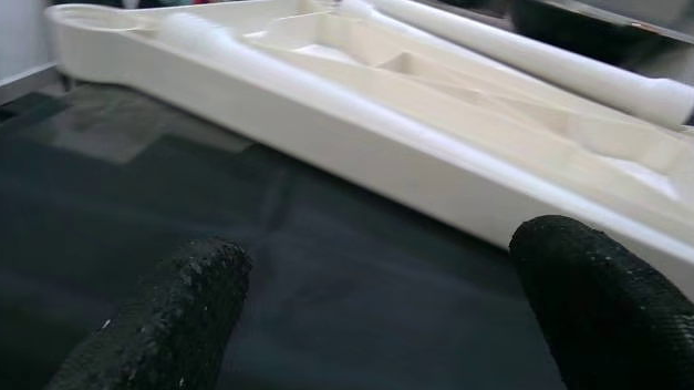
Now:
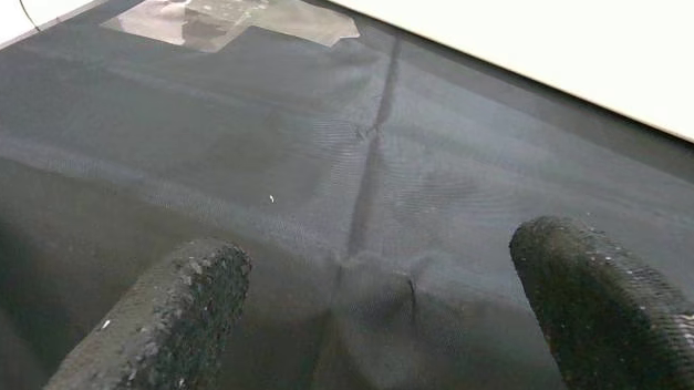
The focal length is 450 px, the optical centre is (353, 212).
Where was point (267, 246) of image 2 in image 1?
hidden
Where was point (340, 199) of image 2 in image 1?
hidden
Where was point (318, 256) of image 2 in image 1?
hidden
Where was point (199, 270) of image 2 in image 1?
on the gripper
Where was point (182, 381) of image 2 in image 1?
on the gripper
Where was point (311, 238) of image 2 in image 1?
hidden
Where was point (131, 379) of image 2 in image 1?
on the gripper
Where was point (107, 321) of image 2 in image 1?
on the gripper
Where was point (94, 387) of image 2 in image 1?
on the gripper
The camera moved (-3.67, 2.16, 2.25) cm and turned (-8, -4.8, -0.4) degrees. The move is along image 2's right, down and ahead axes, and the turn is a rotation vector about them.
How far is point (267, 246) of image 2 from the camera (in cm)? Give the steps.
Match in image 1: hidden, so can't triangulate
Depth by eye ≈ 16.0 cm
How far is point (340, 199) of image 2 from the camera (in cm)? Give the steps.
Match in image 1: hidden, so can't triangulate
Depth by eye ≈ 17.7 cm
